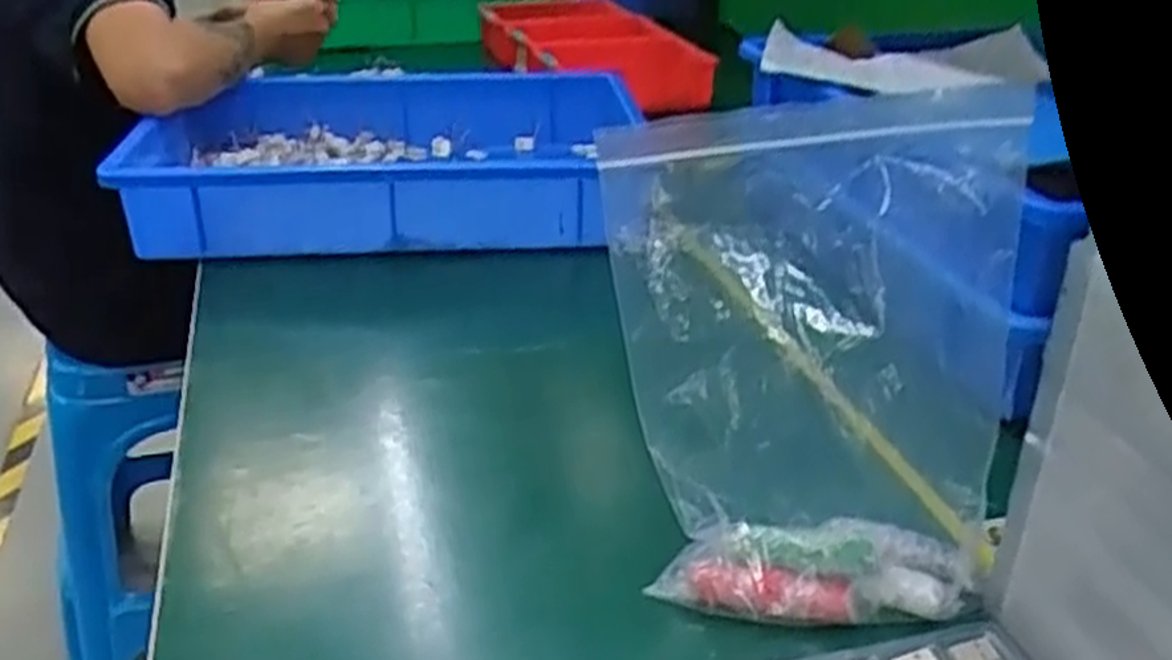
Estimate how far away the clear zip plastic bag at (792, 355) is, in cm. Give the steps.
Edge pixels: (818, 101), (815, 625)
Real span ~ 22.8 cm
Span in the image = sqrt((818 - 815)**2 + (625 - 101)**2) = 524 px
Focal length ~ 1060 px
Distance from the camera = focal length * real span / span in the image = 1060 * 22.8 / 524 = 46.1 cm
